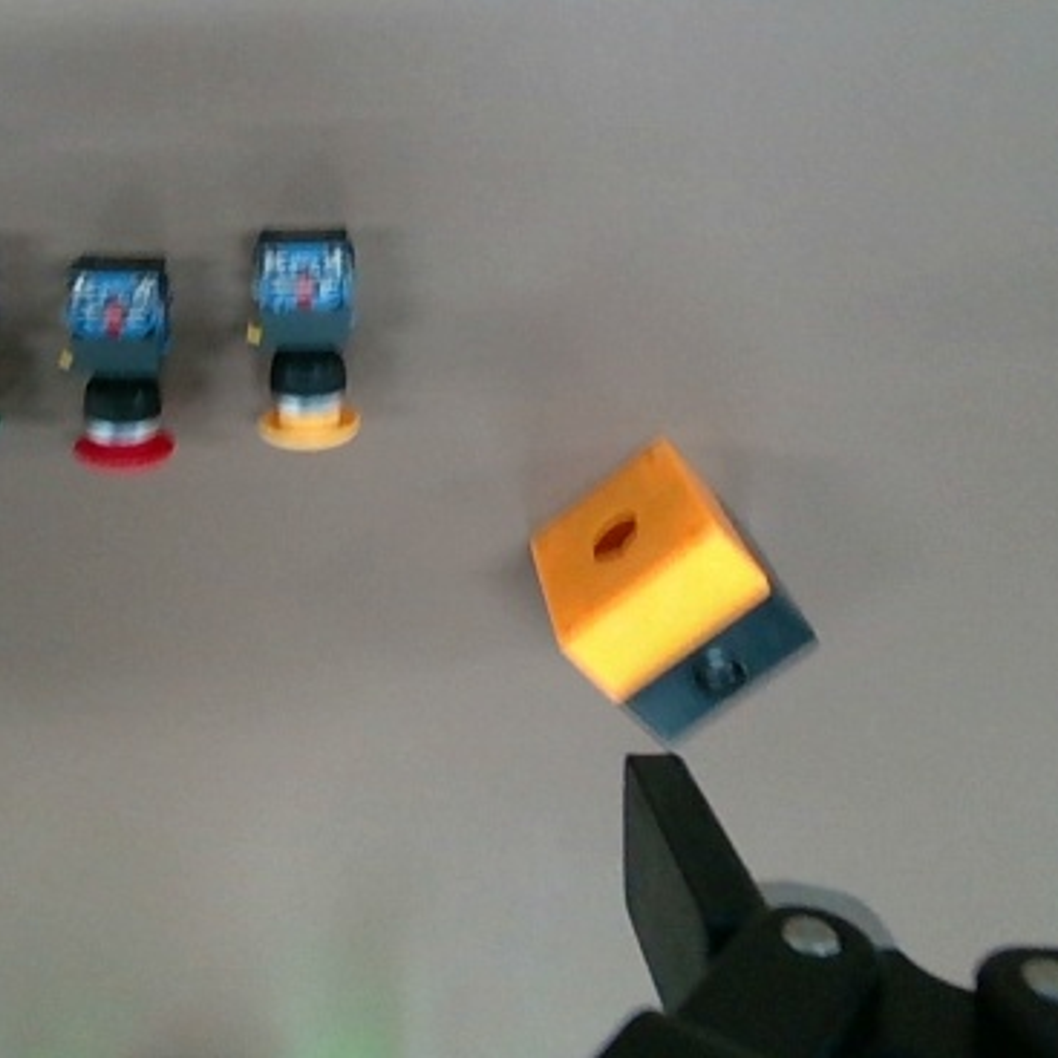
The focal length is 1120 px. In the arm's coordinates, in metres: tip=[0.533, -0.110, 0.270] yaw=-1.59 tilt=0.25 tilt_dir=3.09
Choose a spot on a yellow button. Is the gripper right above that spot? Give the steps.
Yellow button: pixel (307, 356)
Where the gripper would land: (337, 285)
Error right in the picture ~ -0.012 m
Error up in the picture ~ -0.029 m
Picture right, in the arm's axes = (cos(yaw), sin(yaw)) = (cos(-1.59), sin(-1.59)) = (-0.019, -1.000)
Picture up, in the arm's axes = (-sin(yaw), cos(yaw)) = (1.000, -0.019)
Move = error right * picture right + error up * picture up = -0.012 * (-0.019, -1.000) + (-0.029) * (1.000, -0.019) = (-0.029, 0.013) m
New position = tip + move = (0.533, -0.110) + (-0.029, 0.013) = (0.504, -0.097) m
Length of the move = sqrt((-0.029)**2 + 0.013**2) = 0.032 m
Lined up (within 0.02 m)? 0.032 >= 0.02, so no
